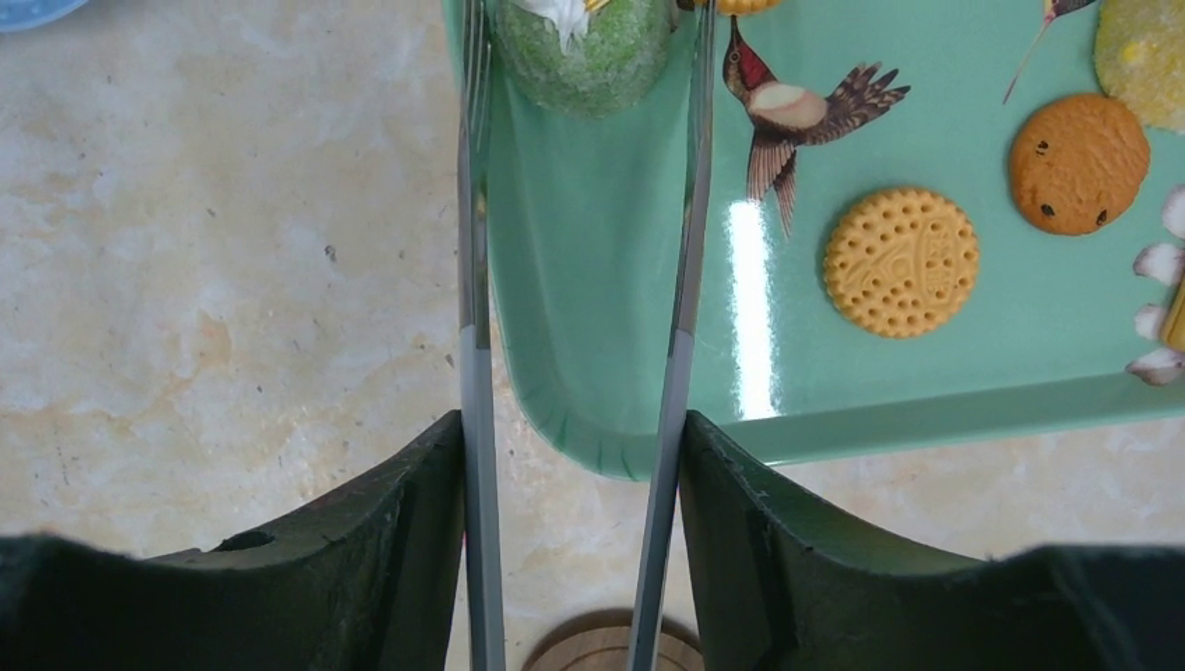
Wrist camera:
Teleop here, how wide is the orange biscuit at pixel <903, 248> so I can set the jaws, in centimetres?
4.9
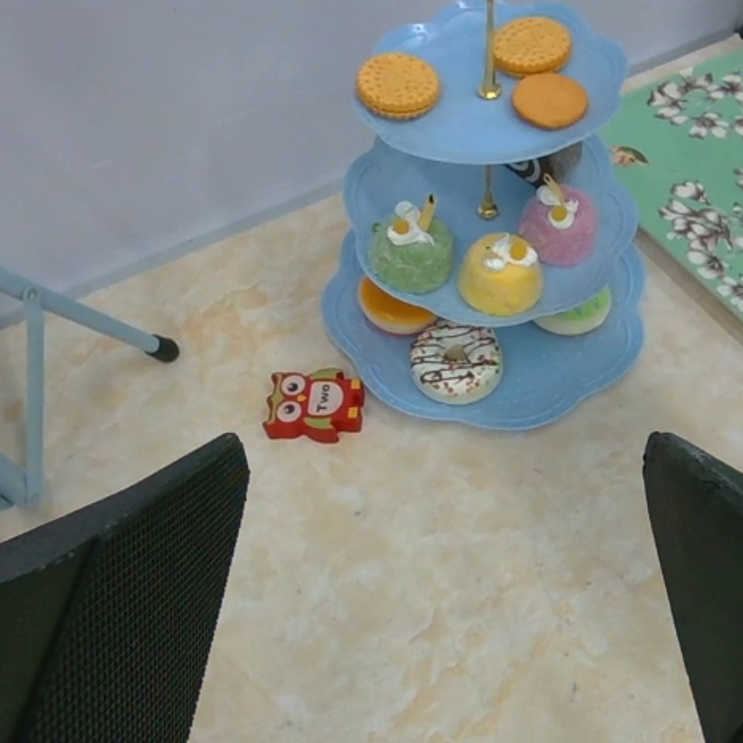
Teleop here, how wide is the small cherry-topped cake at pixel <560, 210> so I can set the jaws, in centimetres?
5.1
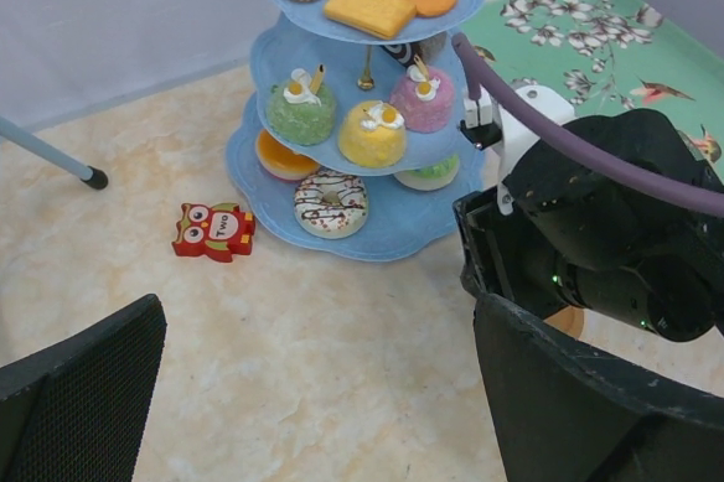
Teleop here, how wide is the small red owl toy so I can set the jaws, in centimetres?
6.9
